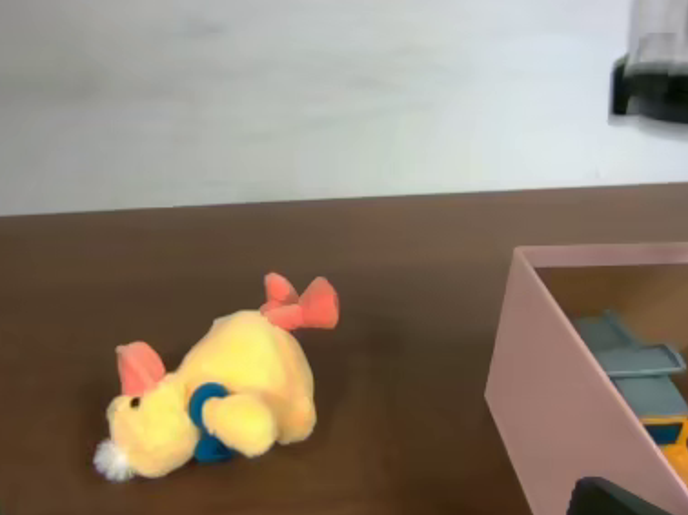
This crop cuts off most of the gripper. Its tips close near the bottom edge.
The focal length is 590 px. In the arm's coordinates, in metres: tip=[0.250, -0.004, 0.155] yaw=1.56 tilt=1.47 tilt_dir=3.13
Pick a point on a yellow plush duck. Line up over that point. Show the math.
Yellow plush duck: at (202, 412)
Where the gripper would land: below the picture
Gap right in the picture ≈ -0.048 m
Gap up in the picture ≈ 0.159 m
Picture right, in the arm's axes = (cos(yaw), sin(yaw)) = (cos(1.56), sin(1.56)) = (0.011, 1.000)
Picture up, in the arm's axes = (-sin(yaw), cos(yaw)) = (-1.000, 0.011)
Move = gap right × picture right + gap up × picture up = -0.048 × (0.011, 1.000) + 0.159 × (-1.000, 0.011) = (-0.160, -0.046) m
New position = tip + move = (0.250, -0.004) + (-0.160, -0.046) = (0.090, -0.050) m
Distance to move = √((-0.160)² + (-0.046)²) = 0.166 m
Lined up already (within 0.02 m)? 0.166 ≥ 0.02, so no
